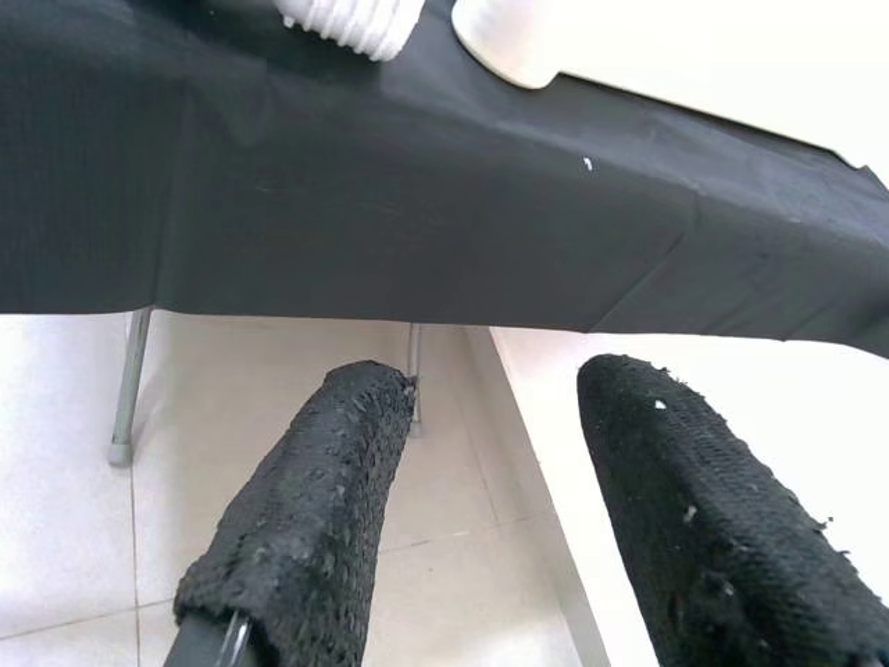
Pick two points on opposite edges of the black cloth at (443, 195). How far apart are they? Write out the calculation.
Real size ≈ 14.0 cm
Edges: (437, 321), (451, 31)
Apparent size = √((451 - 437)² + (321 - 31)²) = 290 px
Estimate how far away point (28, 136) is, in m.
0.166
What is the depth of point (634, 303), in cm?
36.2
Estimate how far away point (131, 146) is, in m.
0.178
